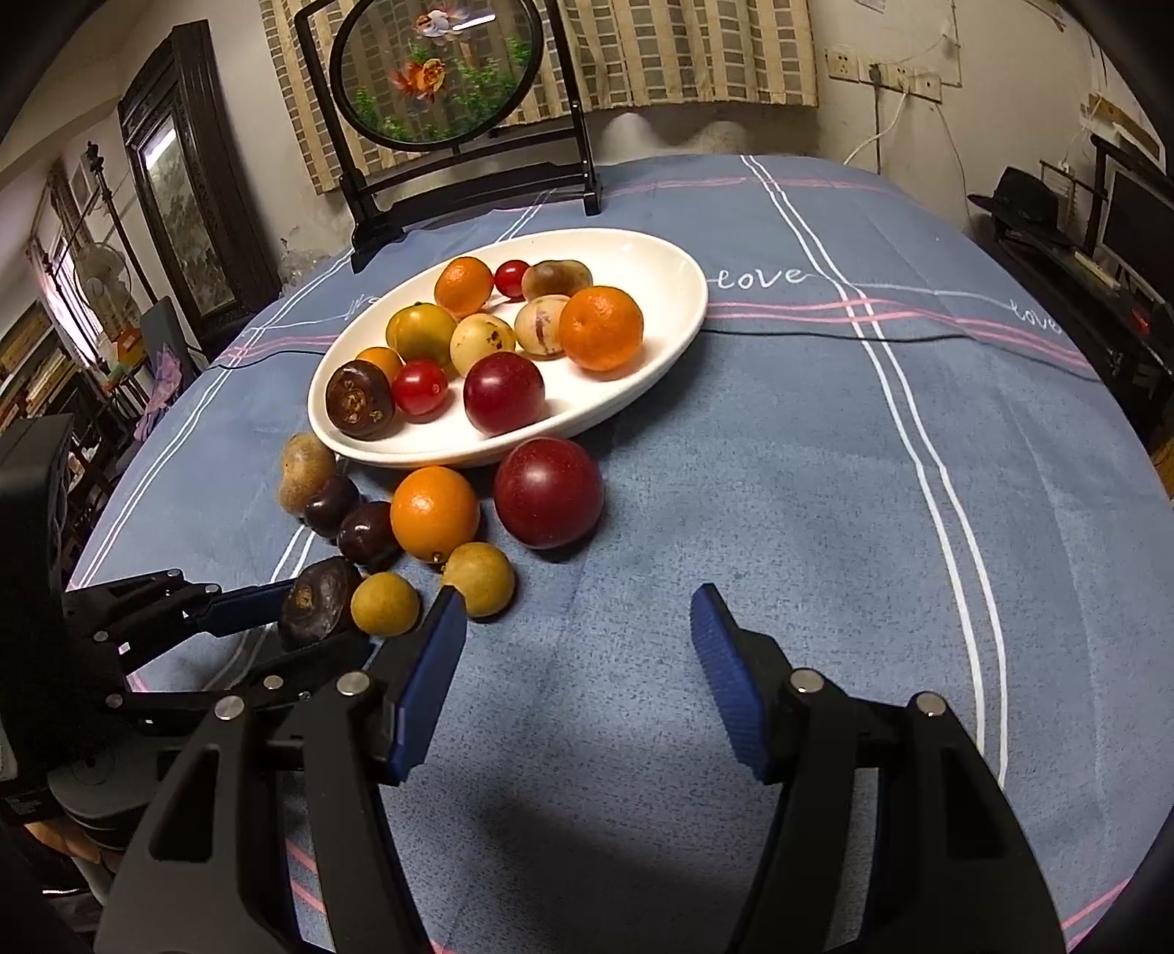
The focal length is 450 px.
Determine whether the cherry tomato at (422, 385) is wider than 2 inches. -> no
What is the depth value of the white plate? Give it in inches. -> 10.5
